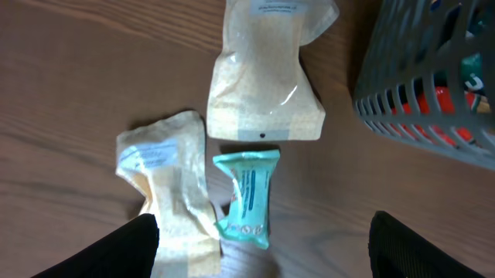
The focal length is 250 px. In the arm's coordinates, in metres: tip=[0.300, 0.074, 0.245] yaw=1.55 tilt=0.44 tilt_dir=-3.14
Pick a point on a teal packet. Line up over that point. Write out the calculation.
Teal packet: pixel (248, 166)
Where the gripper would land: (250, 164)
Offset right in the picture ≈ -0.002 m
Offset up in the picture ≈ -0.003 m
Picture right, in the arm's axes = (cos(yaw), sin(yaw)) = (cos(1.55), sin(1.55)) = (0.021, 1.000)
Picture up, in the arm's axes = (-sin(yaw), cos(yaw)) = (-1.000, 0.021)
Move = offset right * picture right + offset up * picture up = -0.002 * (0.021, 1.000) + (-0.003) * (-1.000, 0.021) = (0.003, -0.002) m
Goal = tip + move = (0.300, 0.074) + (0.003, -0.002) = (0.303, 0.072) m
Distance to move = sqrt(0.003^2 + (-0.002)^2) = 0.004 m
Lined up before the move (within 0.02 m)? 0.004 < 0.02, so yes
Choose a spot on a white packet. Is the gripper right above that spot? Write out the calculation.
White packet: pixel (265, 108)
Where the gripper would land: (250, 164)
Offset right in the picture ≈ 0.019 m
Offset up in the picture ≈ 0.070 m
Picture right, in the arm's axes = (cos(yaw), sin(yaw)) = (cos(1.55), sin(1.55)) = (0.021, 1.000)
Picture up, in the arm's axes = (-sin(yaw), cos(yaw)) = (-1.000, 0.021)
Move = offset right * picture right + offset up * picture up = 0.019 * (0.021, 1.000) + 0.070 * (-1.000, 0.021) = (-0.070, 0.020) m
Goal = tip + move = (0.300, 0.074) + (-0.070, 0.020) = (0.230, 0.094) m
Distance to move = sqrt((-0.070)^2 + 0.020^2) = 0.073 m
Lined up (within 0.02 m)? 0.073 >= 0.02, so no
